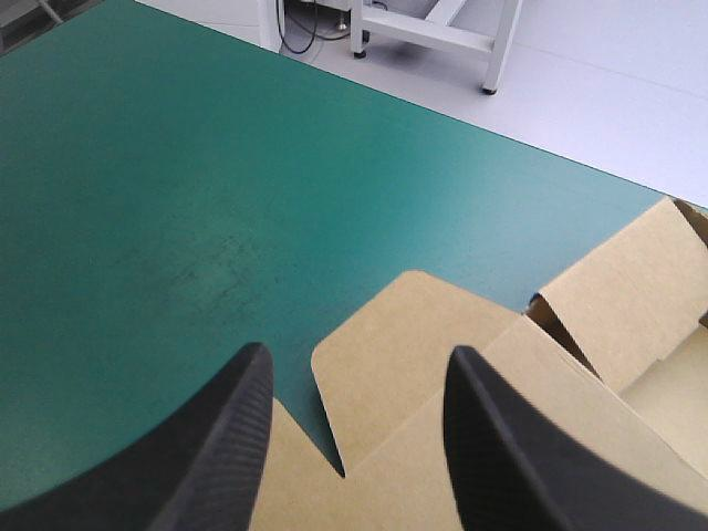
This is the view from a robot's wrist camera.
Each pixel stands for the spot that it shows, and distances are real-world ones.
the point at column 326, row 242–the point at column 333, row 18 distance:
1799 mm.
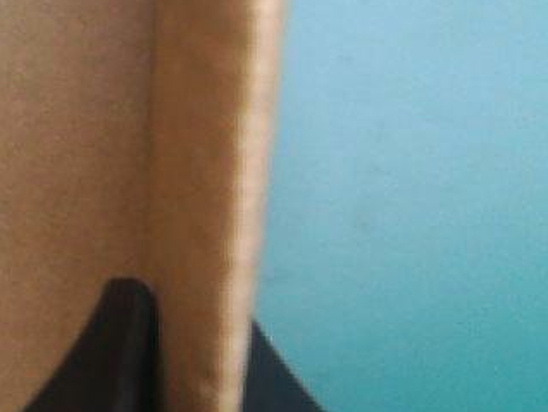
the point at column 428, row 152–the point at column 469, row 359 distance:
55 mm.
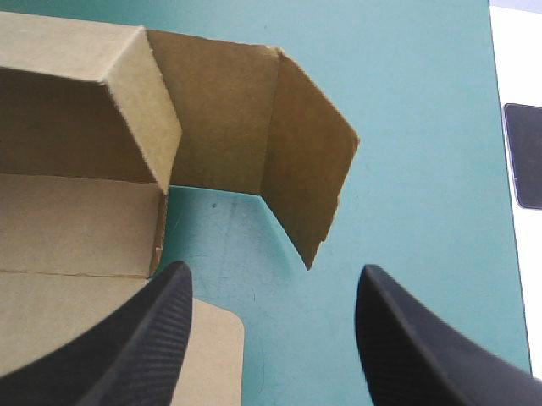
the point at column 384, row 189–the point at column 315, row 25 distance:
235 mm.
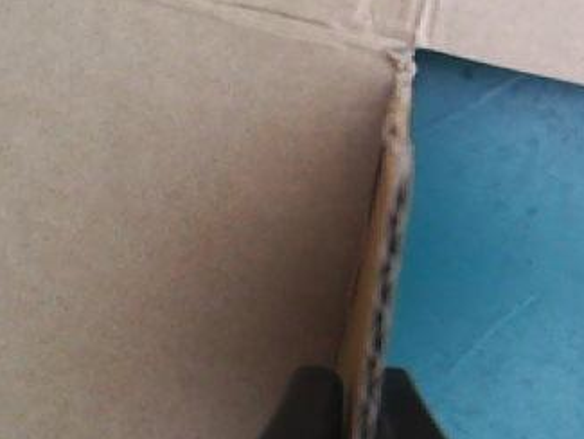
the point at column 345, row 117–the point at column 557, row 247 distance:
52 mm.
